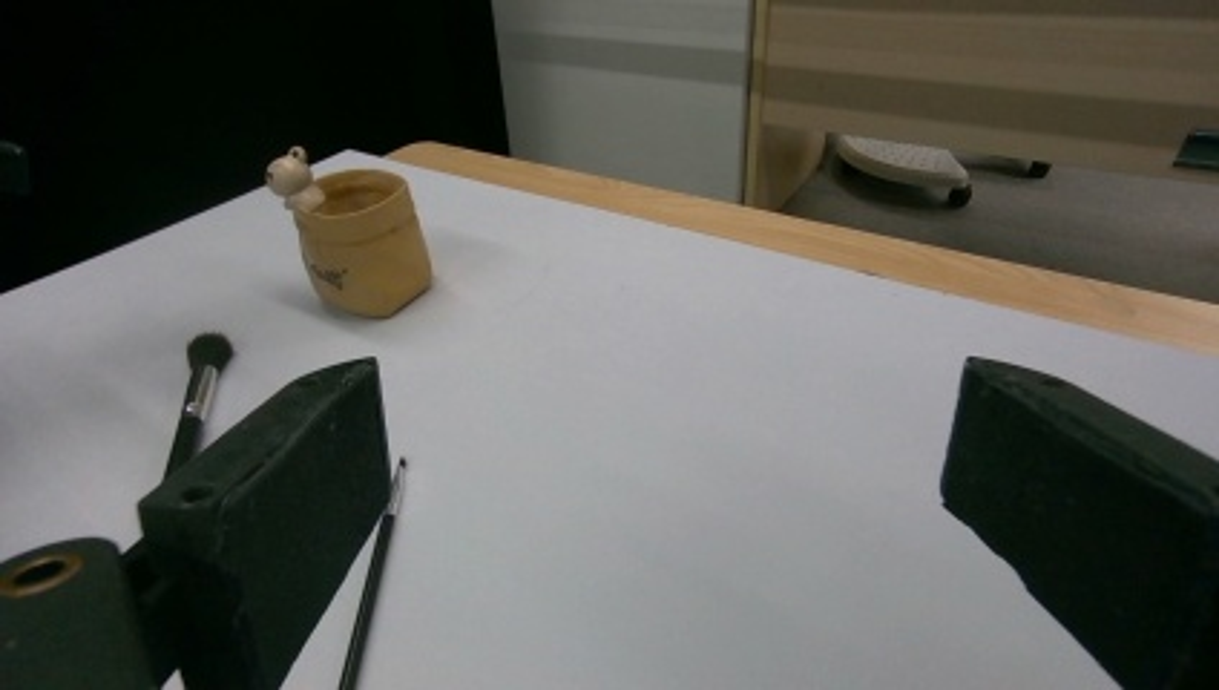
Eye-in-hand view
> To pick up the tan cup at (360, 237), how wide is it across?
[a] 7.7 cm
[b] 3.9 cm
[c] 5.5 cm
a
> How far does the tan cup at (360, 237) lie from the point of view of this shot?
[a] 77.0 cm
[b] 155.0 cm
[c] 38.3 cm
c
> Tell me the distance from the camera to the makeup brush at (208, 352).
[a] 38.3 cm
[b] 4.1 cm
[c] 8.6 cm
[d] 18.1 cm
a
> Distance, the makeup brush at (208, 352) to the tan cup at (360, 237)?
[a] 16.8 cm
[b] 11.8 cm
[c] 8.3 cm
b
